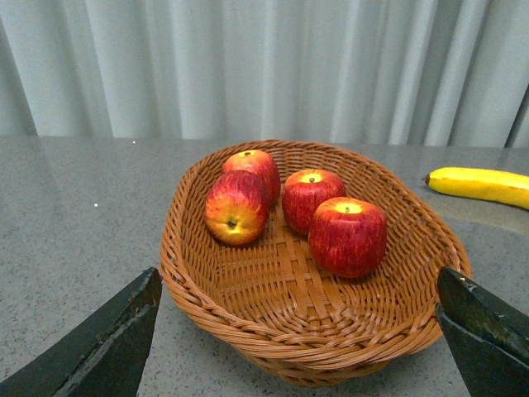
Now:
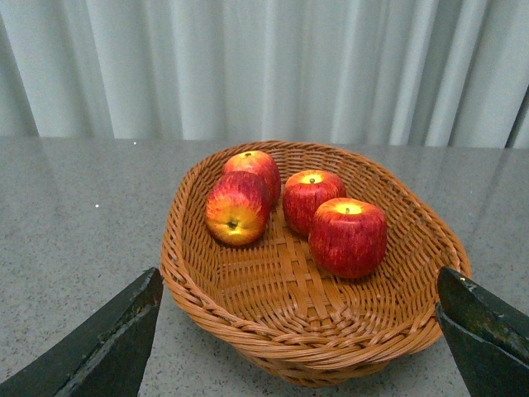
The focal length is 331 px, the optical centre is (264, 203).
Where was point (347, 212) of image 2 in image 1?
[347, 211]
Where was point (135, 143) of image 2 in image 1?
[134, 142]
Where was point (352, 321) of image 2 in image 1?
[352, 321]
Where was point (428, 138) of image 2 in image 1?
[428, 137]
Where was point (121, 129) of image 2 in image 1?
[120, 128]
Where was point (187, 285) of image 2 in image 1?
[186, 285]
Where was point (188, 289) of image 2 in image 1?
[188, 289]
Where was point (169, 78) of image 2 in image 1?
[168, 77]
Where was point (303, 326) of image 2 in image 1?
[303, 326]
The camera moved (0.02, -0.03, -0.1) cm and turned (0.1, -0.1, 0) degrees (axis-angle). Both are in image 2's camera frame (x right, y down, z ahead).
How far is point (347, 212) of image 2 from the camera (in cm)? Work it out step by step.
Same point in image 1: (347, 211)
Lens distortion: small
Without the rotation = (347, 211) rotated by (-0.1, 0.1, 0) degrees = (348, 212)
Shift in x = 348 - 347 = 1 px, too small to triangulate
Depth by eye ≈ 28.3 cm
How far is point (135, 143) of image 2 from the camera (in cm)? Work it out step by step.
Same point in image 1: (134, 142)
Lens distortion: small
Without the rotation = (134, 142) rotated by (-0.1, 0.1, 0) degrees = (135, 143)
Shift in x = 135 - 135 = 0 px, too small to triangulate
Depth by eye ≈ 65.3 cm
